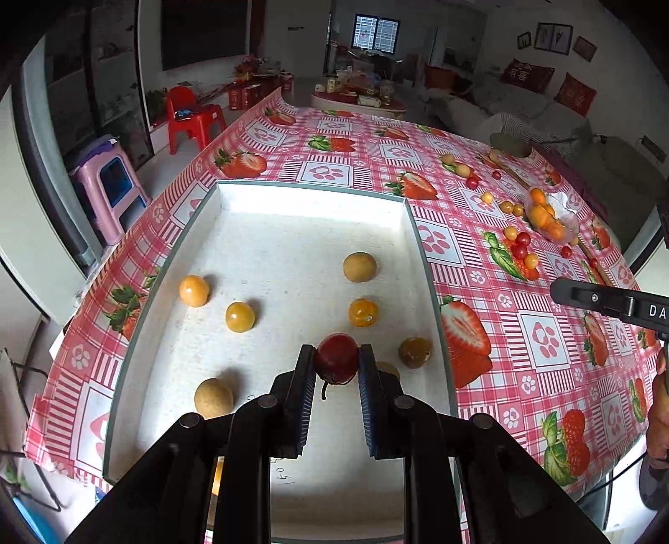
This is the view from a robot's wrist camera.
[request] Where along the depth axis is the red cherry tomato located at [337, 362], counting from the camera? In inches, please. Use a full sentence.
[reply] Relative to the camera, the red cherry tomato located at [337, 362] sits at a depth of 4.4 inches.
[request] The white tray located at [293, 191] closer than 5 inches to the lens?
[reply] nope
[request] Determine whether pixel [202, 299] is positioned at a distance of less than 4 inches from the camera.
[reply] nope
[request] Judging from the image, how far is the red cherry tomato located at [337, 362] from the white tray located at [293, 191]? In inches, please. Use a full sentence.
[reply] Taking depth into account, the red cherry tomato located at [337, 362] and the white tray located at [293, 191] are 7.9 inches apart.
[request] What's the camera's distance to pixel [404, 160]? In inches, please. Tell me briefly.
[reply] From the lens, pixel [404, 160] is about 15.8 inches away.
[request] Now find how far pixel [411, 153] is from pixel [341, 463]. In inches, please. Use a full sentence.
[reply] The vector from pixel [341, 463] to pixel [411, 153] has a length of 19.4 inches.
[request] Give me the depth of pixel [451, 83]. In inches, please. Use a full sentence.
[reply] From the viewpoint of this photo, pixel [451, 83] is 98.2 inches away.
